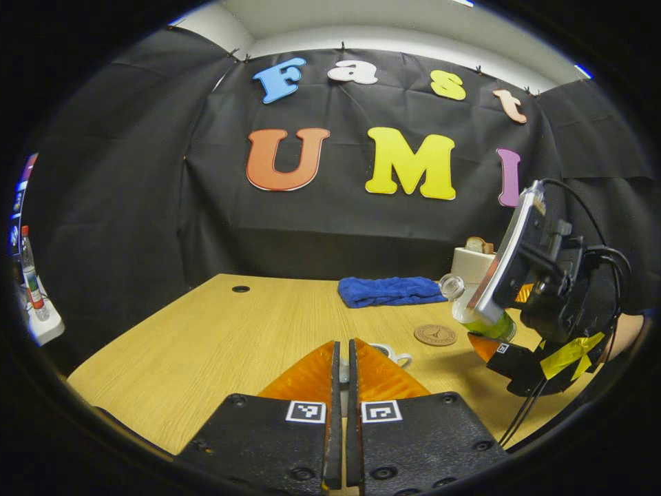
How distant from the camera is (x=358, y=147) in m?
0.71

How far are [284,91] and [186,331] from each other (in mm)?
1019

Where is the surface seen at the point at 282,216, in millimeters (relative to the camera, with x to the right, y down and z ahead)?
(-161, -119, 720)

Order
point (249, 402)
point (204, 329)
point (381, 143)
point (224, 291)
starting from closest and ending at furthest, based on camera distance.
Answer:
point (249, 402), point (204, 329), point (224, 291), point (381, 143)

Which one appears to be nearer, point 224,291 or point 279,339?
point 279,339

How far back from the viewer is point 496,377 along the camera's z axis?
0.653 ft

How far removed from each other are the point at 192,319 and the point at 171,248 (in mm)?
460

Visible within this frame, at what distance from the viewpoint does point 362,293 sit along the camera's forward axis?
53.2 centimetres

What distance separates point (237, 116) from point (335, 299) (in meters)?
0.89

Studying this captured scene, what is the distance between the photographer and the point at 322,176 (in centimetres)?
71.4

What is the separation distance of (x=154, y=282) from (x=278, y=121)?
0.82 meters

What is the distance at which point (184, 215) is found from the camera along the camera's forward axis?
27.95 inches

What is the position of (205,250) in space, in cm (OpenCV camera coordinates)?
(-47.9, 0.7, 74.7)

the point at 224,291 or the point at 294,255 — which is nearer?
the point at 224,291

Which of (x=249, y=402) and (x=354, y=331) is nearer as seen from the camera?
(x=249, y=402)

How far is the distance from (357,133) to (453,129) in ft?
1.32

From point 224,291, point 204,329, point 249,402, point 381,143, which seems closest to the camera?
point 249,402

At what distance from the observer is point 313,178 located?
2.348ft

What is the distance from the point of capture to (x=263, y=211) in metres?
0.72

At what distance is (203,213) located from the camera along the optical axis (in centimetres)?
73.6

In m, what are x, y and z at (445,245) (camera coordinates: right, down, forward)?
(0.398, -0.012, 0.694)

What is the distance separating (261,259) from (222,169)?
417mm

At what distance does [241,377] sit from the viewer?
0.23 meters
